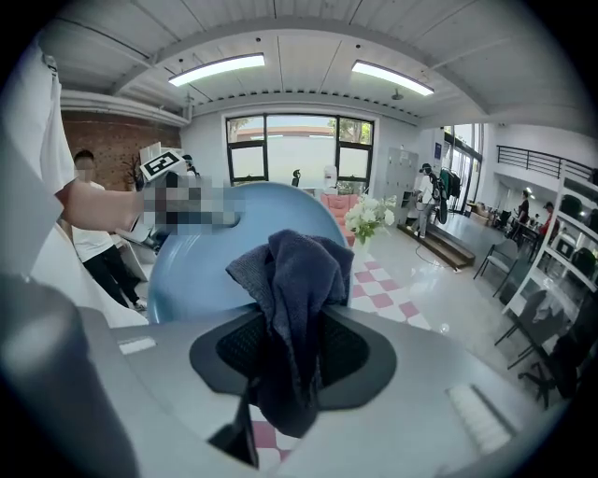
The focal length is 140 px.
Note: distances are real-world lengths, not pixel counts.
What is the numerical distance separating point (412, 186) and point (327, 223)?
3737 mm

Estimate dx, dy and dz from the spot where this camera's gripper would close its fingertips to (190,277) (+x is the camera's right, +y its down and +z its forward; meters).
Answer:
(-0.140, 0.008, 0.059)

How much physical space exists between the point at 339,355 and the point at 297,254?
7.2cm

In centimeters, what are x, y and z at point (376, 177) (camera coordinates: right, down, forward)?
(186.5, -130.7, 289.9)

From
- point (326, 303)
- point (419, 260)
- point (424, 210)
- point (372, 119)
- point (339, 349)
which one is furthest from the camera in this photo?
point (372, 119)

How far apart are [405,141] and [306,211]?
4.15 m

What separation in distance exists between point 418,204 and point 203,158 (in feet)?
15.67

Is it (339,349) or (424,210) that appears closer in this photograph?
(339,349)

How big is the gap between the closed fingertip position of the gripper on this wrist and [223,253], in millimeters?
124

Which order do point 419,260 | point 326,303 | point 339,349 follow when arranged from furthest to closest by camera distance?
point 419,260 > point 326,303 > point 339,349

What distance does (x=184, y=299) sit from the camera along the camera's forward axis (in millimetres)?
151

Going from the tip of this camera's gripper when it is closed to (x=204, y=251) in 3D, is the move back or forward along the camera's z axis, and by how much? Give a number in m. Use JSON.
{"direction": "forward", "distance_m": 0.078}

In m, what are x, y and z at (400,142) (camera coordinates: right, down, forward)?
(2.476, -2.173, 2.542)

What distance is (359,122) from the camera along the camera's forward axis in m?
2.65

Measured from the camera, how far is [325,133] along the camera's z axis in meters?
2.80

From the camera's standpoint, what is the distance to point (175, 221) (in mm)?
171

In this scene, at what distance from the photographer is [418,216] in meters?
2.48

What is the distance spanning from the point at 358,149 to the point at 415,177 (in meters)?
1.48

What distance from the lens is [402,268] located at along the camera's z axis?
1715 millimetres

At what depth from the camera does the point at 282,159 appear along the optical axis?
3044mm

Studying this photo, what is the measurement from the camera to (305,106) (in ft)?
7.85

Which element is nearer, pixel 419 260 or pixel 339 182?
pixel 419 260

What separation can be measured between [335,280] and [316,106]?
11.800ft

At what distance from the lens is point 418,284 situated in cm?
141.4

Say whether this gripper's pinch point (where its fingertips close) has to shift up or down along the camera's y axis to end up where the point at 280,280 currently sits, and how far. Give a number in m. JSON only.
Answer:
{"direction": "up", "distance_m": 0.022}

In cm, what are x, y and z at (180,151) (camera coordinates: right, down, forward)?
(-251.3, -180.9, 232.8)

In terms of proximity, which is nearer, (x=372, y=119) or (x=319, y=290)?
(x=319, y=290)
